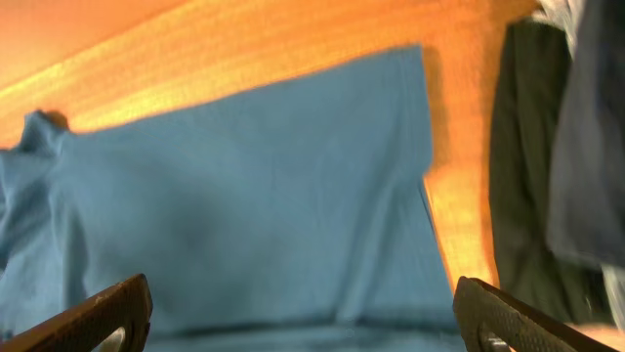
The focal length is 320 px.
Question: The blue garment near column 246, row 197, left of the hand or right of it?
Answer: left

Question: The dark garment near column 557, row 286, left of the hand or right of it?
Answer: right

Question: Would the gripper still be short of the blue garment near column 246, row 197 after advancing 10 centimetres in the direction it points? Yes or no?
Answer: yes

Question: The dark garment near column 557, row 286 — depth? (Unit: centimeters)
Answer: 23 centimetres

